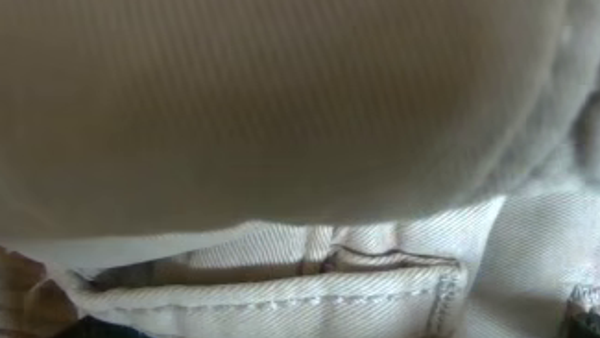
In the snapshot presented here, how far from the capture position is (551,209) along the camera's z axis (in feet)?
0.299

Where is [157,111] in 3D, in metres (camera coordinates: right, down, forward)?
(-0.016, -0.006, 0.068)

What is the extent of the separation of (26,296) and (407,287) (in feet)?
0.197

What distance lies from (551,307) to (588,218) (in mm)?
17

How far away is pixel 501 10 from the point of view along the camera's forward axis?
6.4 cm

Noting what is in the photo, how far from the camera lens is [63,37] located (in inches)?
2.63

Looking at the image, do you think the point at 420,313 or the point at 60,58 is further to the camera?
the point at 420,313

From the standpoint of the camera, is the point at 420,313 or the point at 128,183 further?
the point at 420,313

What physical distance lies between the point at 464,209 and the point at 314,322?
28 millimetres

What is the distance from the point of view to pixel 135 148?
7.0cm

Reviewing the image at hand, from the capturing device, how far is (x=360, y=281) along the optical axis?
0.298ft

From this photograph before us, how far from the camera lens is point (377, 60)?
66mm

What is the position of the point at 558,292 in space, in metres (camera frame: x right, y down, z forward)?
(0.042, 0.020, 0.096)

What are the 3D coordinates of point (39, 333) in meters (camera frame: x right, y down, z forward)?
(-0.042, 0.026, 0.103)

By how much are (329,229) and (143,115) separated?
0.035 meters

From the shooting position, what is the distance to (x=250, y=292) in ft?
0.295

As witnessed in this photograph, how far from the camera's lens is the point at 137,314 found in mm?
92

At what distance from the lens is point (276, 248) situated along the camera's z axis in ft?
0.294

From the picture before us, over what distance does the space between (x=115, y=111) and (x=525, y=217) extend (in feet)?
0.204
